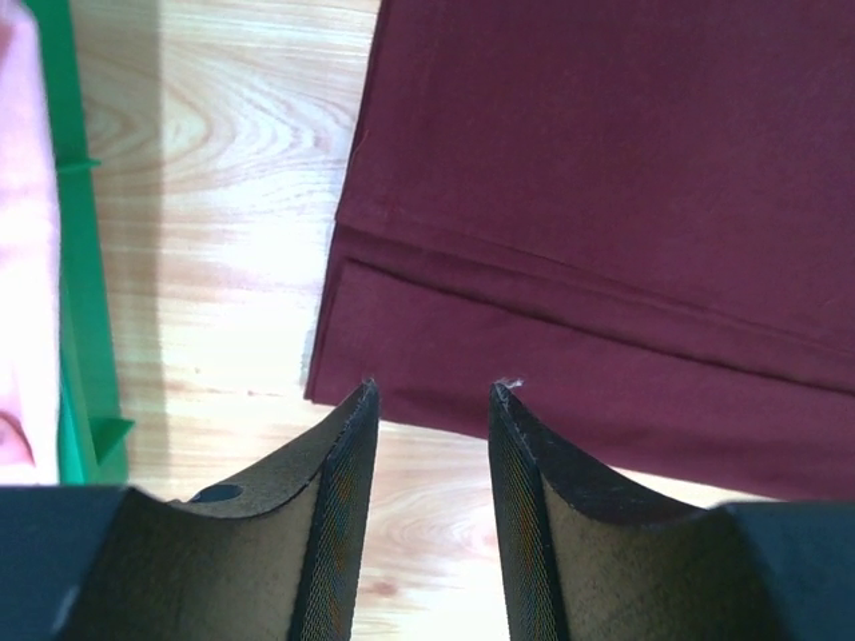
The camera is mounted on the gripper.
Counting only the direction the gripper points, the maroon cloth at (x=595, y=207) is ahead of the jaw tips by 11.0 cm.
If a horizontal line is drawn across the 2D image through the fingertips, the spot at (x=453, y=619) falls below it.
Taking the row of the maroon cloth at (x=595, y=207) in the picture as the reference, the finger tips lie below it.
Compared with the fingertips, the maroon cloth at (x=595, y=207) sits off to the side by 7.2 cm to the right.
